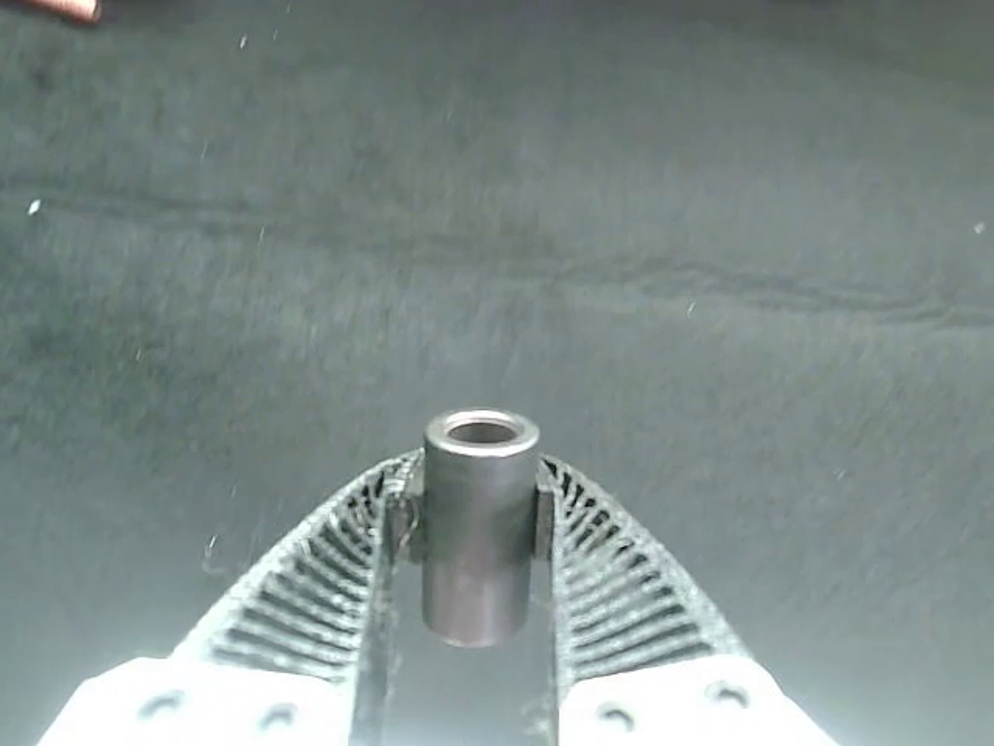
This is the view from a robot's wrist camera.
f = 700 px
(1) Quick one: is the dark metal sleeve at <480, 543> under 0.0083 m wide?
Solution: No.
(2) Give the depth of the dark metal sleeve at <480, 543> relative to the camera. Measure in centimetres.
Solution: 12
